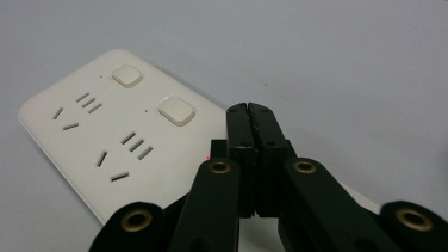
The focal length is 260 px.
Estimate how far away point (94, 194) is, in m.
0.10
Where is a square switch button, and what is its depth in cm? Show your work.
Pixel: (176, 110)
Edge pixels: (170, 120), (183, 101)
Size in pixels = sqrt((183 - 170)^2 + (120 - 101)^2) = 23 px
Actual size: about 1.2 cm
Distance = focal length * actual size / size in pixels = 260 * 1.2 / 23 = 13.6 cm
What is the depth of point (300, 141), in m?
0.15
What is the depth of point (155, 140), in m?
0.12
